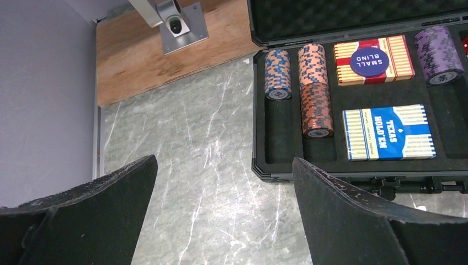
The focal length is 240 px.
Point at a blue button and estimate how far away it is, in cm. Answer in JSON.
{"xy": [369, 61], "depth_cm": 31.8}
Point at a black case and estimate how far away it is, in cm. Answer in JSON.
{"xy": [290, 24], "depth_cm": 38.0}
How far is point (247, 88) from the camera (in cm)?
43.5
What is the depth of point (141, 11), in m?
0.422
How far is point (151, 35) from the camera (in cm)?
52.0
